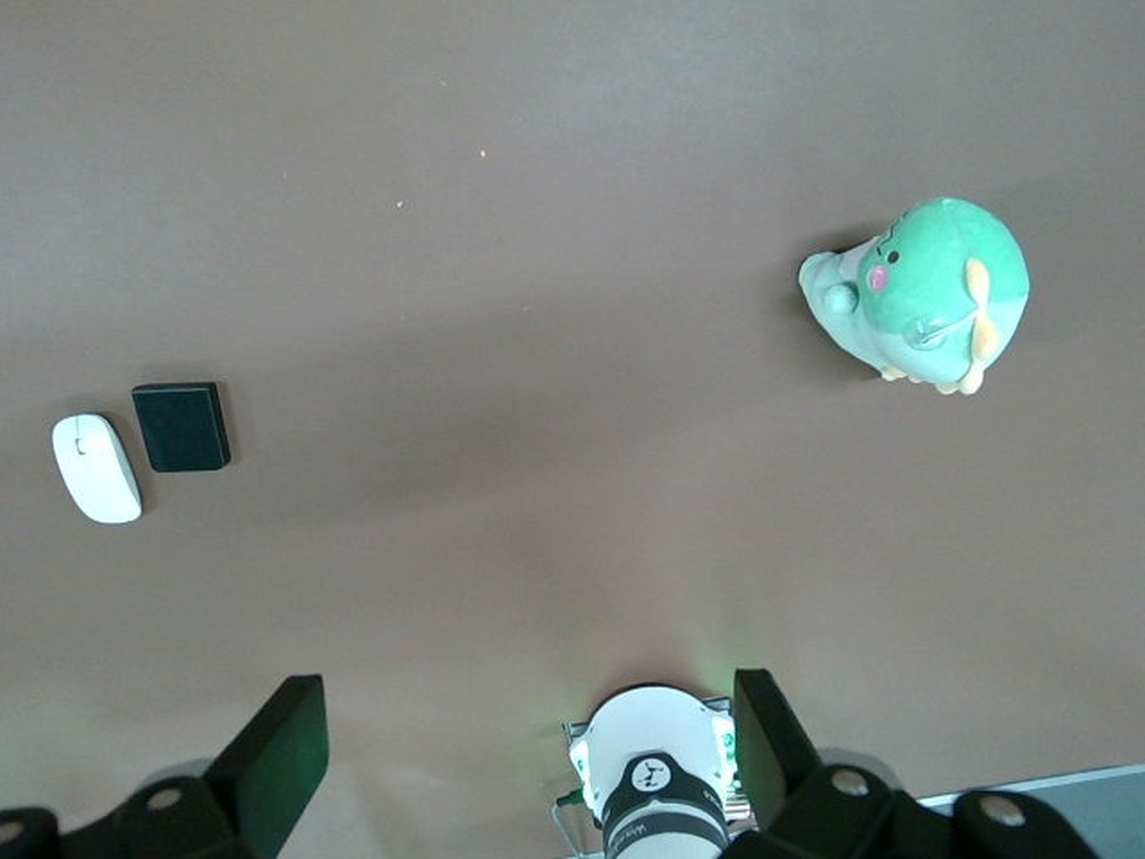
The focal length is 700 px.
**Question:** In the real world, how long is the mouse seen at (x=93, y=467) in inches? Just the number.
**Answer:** 4.4

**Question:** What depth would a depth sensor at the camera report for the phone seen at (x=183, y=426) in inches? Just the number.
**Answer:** 25.3

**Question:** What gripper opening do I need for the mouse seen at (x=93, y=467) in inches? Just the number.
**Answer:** 2.6

